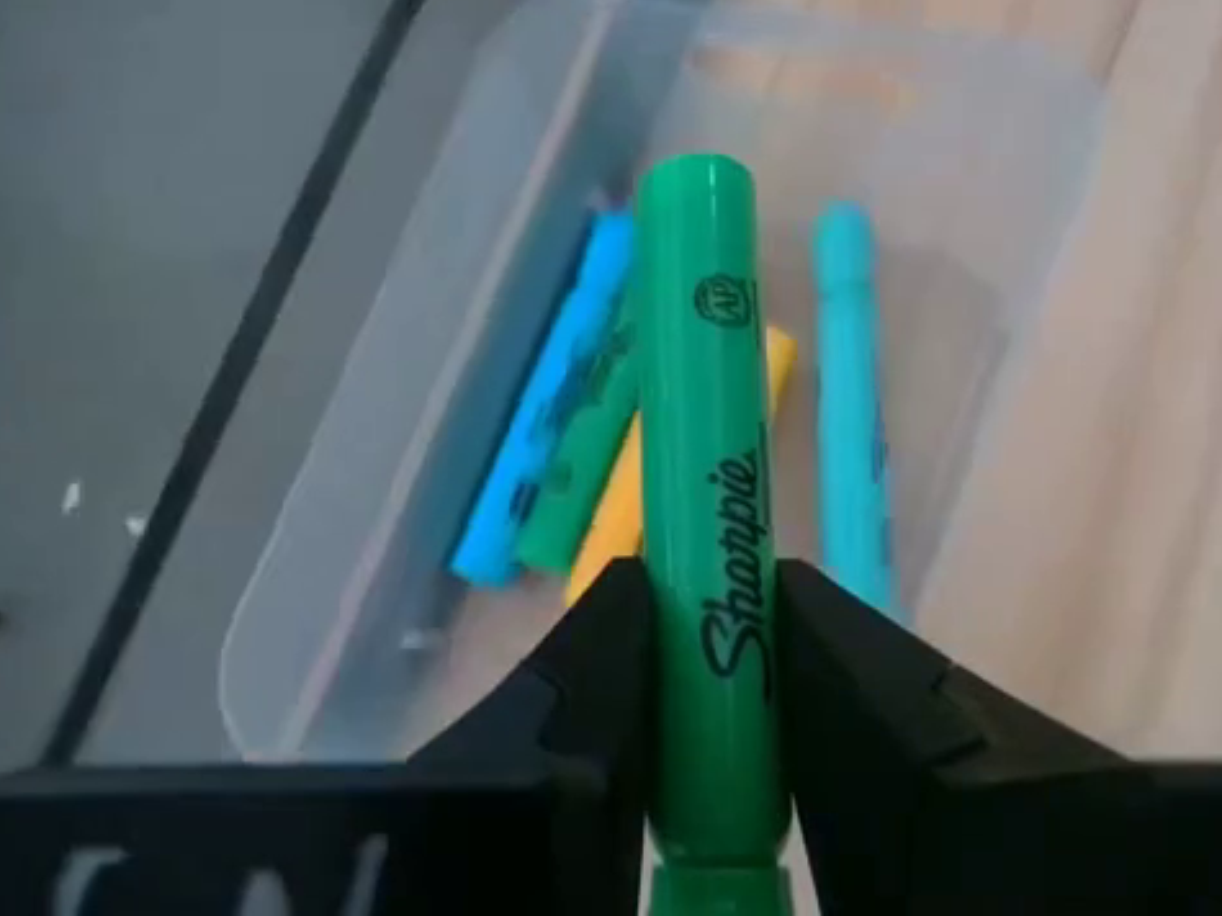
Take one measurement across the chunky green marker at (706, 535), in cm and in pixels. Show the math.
Physical span ≈ 1.4 cm
Endpoints: (644, 537), (770, 534)
Span in pixels = √((770 − 644)² + (537 − 534)²) = 126 px
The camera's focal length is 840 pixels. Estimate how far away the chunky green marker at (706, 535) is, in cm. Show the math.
Distance = focal length × physical span ÷ span in pixels = 840 × 1.4 ÷ 126 = 9.3 cm
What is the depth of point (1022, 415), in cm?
22.8
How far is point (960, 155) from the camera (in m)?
0.253
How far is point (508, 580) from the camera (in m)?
0.247
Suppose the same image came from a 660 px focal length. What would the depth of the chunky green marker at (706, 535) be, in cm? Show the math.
Distance = focal length × physical span ÷ span in pixels = 660 × 1.4 ÷ 126 = 7.3 cm
